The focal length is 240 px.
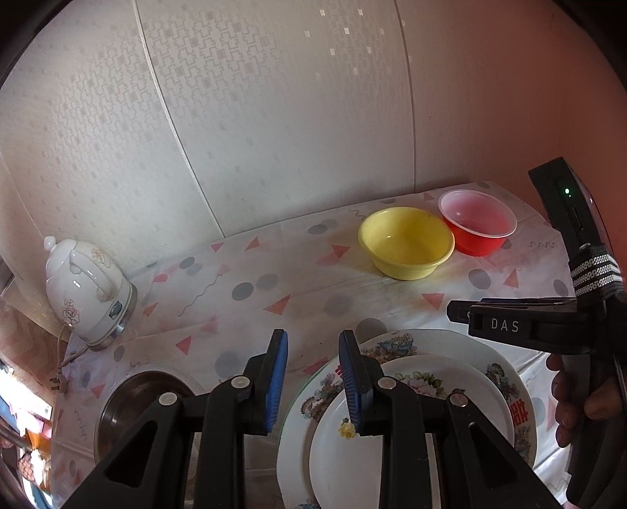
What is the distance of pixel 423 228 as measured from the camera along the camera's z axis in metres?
0.292

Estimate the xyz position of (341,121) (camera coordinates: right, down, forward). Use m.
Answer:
(0.048, -0.245, 0.329)

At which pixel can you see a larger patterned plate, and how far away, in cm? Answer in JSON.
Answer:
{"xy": [506, 368], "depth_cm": 13.7}

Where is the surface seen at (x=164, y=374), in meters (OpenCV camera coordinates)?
(-0.137, 0.094, 0.180)

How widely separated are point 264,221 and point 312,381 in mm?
315

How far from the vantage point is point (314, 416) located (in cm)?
15.8

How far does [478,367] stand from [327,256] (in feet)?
0.748

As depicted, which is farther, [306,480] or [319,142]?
[319,142]

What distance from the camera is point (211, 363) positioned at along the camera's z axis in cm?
23.8

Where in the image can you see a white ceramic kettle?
[88,288]

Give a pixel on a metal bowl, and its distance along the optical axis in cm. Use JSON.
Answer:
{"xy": [129, 407], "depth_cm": 17.1}

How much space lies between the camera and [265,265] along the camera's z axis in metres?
0.335

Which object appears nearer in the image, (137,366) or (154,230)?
(137,366)

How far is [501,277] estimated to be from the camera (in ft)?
0.771

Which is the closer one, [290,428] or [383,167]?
[290,428]

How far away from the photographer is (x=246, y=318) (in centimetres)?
27.5

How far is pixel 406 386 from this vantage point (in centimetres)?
7.4

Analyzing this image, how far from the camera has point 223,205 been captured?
1.241 ft

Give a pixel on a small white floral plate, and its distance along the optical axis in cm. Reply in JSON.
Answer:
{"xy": [472, 386], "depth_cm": 14.5}

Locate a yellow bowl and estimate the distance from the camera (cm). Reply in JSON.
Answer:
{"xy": [406, 243], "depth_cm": 30.7}

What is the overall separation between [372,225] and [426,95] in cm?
29.7

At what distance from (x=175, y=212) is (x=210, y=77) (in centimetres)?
23.1
